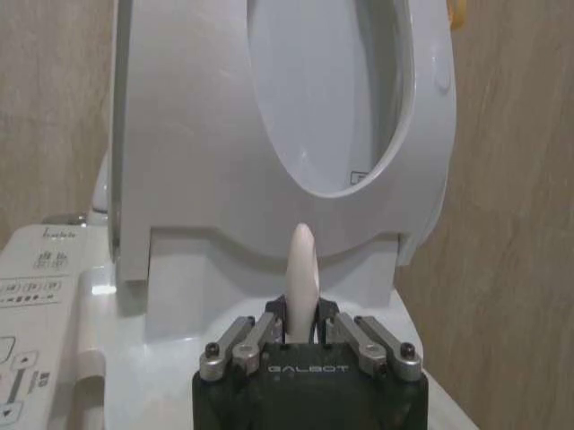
Is the point at x=359, y=191 set back farther from the camera than the point at x=240, y=58? Return JSON.
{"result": true}
Judging from the image, how far is the point at x=170, y=368 from the point at x=102, y=184? Measure in inches. Return JSON.
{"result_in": 8.8}
Tell me the distance from the viewpoint to the point at x=306, y=290. Measure in inches. Return JSON.
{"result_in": 6.7}
For my depth test, please say which of the point at x=363, y=345 and the point at x=102, y=184 is the farther object. Return JSON.
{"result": "point at x=102, y=184"}
From where this photo was taken, how far away is the point at x=170, y=368? Measure in inches. Return JSON.
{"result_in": 10.4}
Is the point at x=551, y=61 less than 8.7 inches out from the lens? Return JSON.
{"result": false}
If you stretched a string from the point at x=306, y=290 straight to the point at x=240, y=58, how long would it be? Measure in inches. Return JSON.
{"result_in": 5.9}
